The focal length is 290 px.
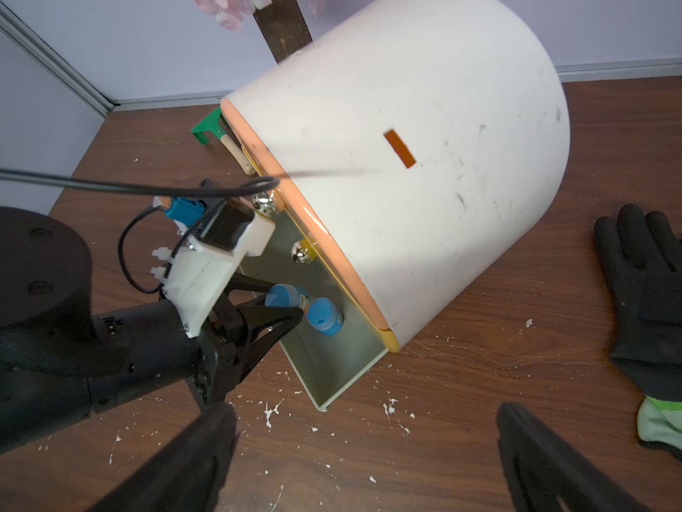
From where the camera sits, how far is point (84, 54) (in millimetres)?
632

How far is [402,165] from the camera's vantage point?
0.154 meters

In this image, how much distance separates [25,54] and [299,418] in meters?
0.881

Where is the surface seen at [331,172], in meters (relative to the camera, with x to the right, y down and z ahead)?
(-0.004, -0.041, 0.151)

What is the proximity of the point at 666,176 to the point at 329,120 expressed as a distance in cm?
46.3

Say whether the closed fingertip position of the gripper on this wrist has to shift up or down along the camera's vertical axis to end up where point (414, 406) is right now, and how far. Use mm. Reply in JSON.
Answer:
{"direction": "down", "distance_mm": 107}

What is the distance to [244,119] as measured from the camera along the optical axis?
166 mm

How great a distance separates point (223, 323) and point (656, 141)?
567mm

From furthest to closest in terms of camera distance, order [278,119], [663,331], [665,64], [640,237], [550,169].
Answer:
[665,64]
[640,237]
[663,331]
[550,169]
[278,119]

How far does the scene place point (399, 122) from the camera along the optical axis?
0.156 meters

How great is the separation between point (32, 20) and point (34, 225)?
0.778m

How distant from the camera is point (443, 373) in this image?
32.6 cm

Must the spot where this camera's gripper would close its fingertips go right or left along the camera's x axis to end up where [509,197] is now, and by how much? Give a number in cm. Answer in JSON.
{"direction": "right", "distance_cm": 10.2}

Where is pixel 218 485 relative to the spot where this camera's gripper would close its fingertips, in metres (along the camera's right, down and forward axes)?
(-0.041, 0.013, -0.007)

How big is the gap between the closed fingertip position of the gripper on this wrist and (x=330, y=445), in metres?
0.276

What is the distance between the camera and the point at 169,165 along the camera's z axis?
0.610 meters

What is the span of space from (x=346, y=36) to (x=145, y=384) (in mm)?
247

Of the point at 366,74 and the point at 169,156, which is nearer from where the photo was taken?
the point at 366,74

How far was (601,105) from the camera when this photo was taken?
410mm

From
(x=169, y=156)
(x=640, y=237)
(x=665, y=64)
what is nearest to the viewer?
(x=640, y=237)

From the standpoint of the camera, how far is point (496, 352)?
1.050 feet

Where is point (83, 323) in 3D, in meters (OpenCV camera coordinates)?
(-0.126, 0.031, 0.145)

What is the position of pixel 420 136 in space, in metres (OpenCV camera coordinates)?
(0.044, -0.061, 0.156)

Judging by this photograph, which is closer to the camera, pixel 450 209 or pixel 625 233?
pixel 450 209

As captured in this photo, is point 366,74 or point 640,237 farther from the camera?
point 640,237

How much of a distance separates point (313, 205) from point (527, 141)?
138mm

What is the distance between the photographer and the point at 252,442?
34.9 cm
